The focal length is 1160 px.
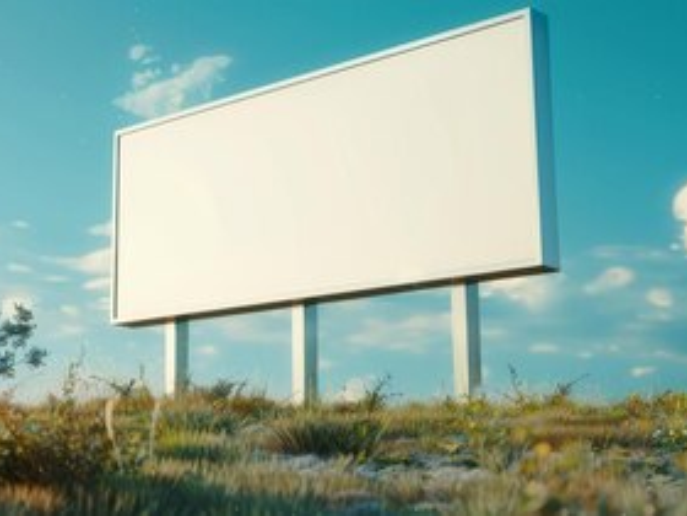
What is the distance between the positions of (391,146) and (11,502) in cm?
1151

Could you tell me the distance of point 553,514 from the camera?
12.2 ft

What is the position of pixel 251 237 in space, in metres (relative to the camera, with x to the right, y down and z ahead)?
(-1.31, -0.30, 16.48)

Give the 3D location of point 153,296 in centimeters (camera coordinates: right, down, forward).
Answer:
(-295, 59, 1782)

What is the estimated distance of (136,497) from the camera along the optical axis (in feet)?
13.4

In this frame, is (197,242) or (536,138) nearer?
(536,138)

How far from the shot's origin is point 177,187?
17696 mm

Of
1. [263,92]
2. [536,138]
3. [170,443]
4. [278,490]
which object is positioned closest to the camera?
[278,490]

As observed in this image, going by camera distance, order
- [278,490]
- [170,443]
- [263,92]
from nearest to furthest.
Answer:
[278,490]
[170,443]
[263,92]

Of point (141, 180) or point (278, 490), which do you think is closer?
point (278, 490)

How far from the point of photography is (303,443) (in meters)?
7.10

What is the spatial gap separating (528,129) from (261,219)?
4308 millimetres

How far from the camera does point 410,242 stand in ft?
48.2

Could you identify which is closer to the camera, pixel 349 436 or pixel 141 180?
pixel 349 436

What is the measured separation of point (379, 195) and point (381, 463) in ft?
28.0

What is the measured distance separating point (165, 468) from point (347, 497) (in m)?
0.79

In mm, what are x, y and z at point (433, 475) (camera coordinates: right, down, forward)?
(454, 1116, 6063)

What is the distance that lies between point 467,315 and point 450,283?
0.55m

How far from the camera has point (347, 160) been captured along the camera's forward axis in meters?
15.5

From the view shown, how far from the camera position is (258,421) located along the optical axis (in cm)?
897

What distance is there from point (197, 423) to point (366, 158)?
7697 millimetres

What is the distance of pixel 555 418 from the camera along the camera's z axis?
925cm

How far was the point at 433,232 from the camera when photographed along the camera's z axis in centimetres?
1448
